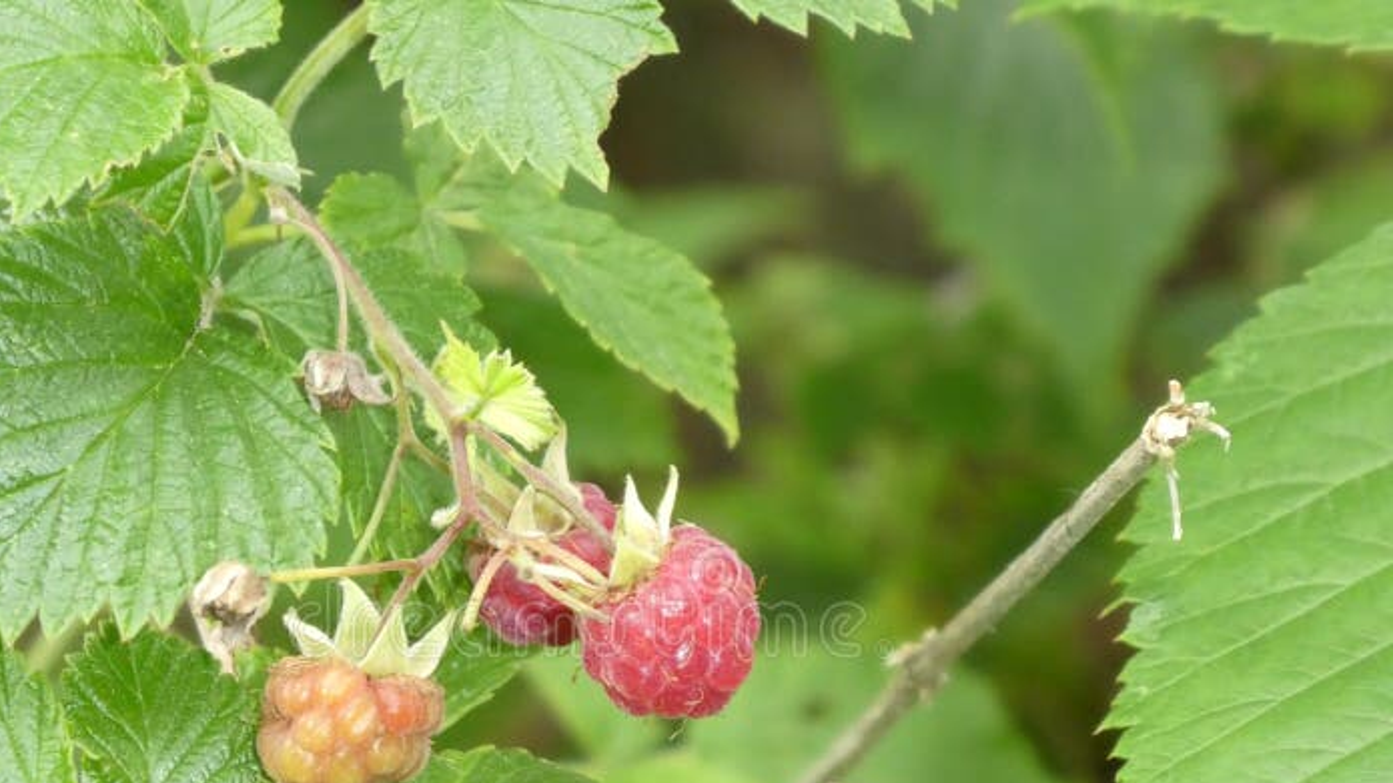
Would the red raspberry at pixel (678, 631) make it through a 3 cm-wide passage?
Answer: Yep
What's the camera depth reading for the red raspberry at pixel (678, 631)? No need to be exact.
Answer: 24 cm
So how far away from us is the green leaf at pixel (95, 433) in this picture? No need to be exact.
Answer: 24 cm
